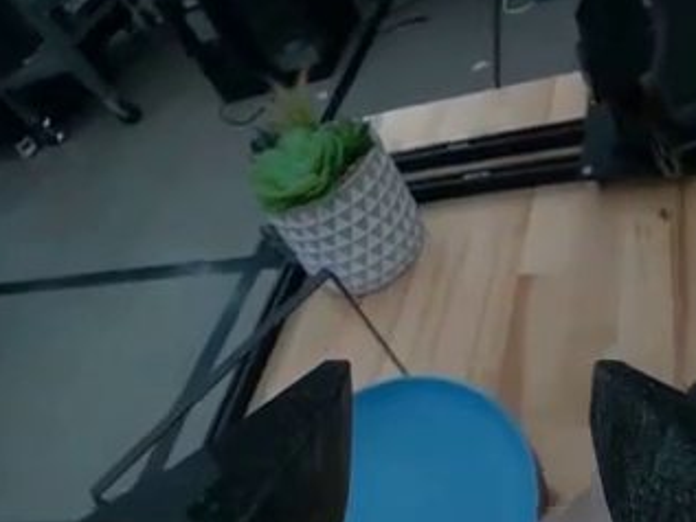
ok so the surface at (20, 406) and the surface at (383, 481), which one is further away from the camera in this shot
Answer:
surface at (20, 406)
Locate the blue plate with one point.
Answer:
(427, 512)
